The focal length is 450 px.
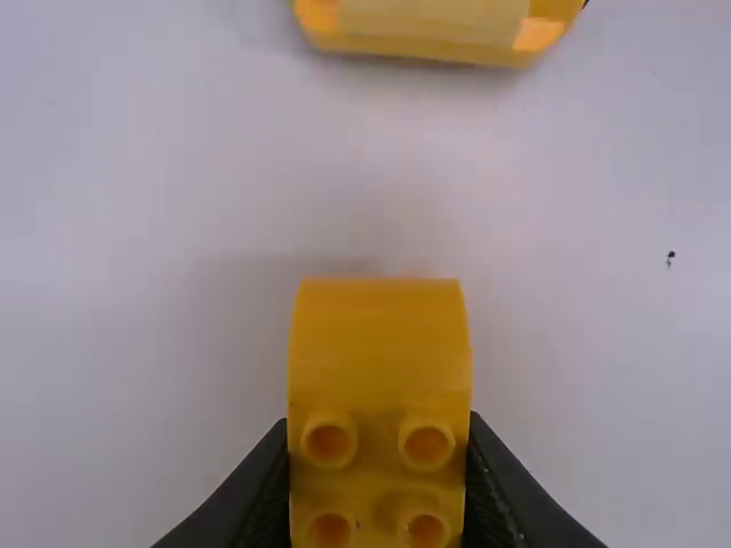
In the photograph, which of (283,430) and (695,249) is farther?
(695,249)

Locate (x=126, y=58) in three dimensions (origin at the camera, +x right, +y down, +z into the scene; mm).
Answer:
(-59, -52, 104)

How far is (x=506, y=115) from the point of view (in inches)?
4.04

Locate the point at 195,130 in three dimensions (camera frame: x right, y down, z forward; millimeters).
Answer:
(-43, -35, 106)

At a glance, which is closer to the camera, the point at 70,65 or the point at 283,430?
the point at 283,430

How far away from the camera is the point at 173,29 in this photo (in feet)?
0.337

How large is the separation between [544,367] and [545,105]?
2.46 inches

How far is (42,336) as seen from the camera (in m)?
0.115

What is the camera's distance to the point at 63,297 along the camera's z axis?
113mm

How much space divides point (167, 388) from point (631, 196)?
12.4 centimetres

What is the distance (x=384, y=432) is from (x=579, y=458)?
0.067 m

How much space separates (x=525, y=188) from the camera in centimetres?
10.5

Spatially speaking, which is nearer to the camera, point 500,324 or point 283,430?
point 283,430

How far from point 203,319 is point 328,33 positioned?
0.072 metres

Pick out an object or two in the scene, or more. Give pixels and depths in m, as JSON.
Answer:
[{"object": "yellow curved block", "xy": [379, 355], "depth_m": 0.076}]

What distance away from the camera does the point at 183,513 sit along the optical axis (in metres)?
0.120

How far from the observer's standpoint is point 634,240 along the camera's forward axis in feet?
0.346

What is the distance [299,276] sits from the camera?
110mm
